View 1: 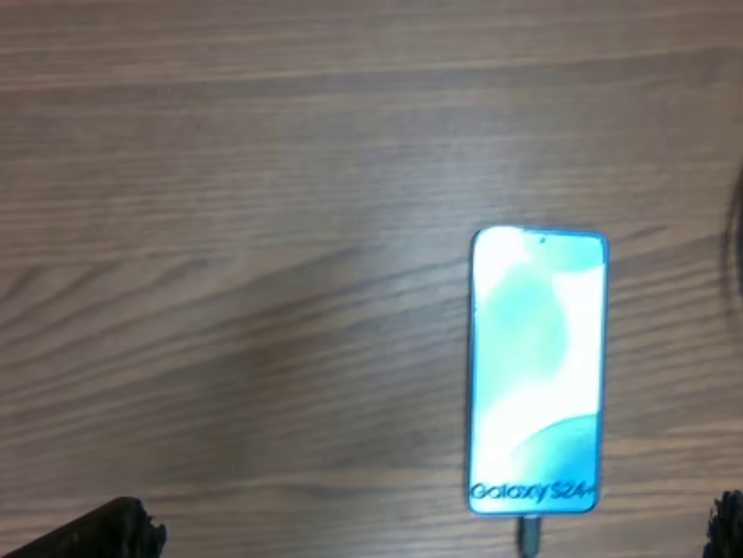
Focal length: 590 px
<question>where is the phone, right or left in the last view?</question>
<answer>Right.</answer>
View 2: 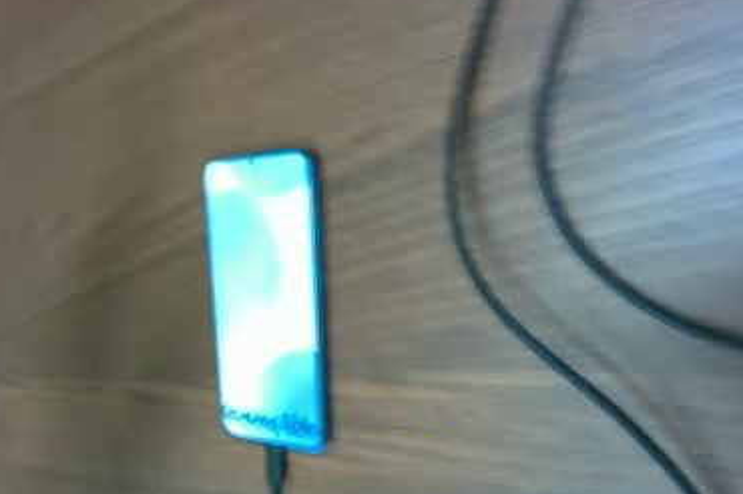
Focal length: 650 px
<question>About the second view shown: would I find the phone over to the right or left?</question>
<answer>Left.</answer>
